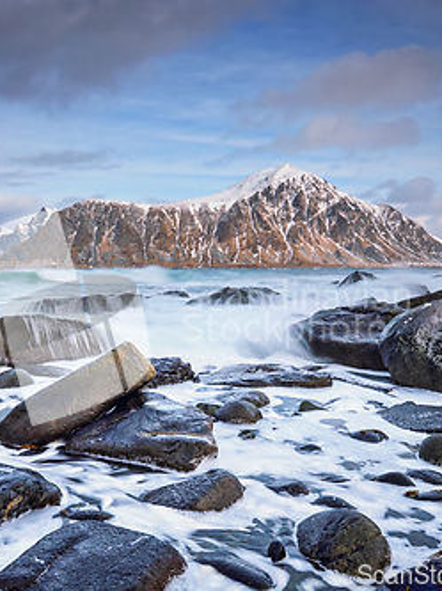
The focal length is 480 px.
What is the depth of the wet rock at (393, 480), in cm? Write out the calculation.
Edge pixels: (372, 477), (414, 485)
Actual span ≈ 26.7 cm
Span in the image = √((414 - 372)² + (485 - 477)²) = 43 px
Depth = focal length × actual span / span in the image = 480 × 26.7 / 43 = 298.0 cm
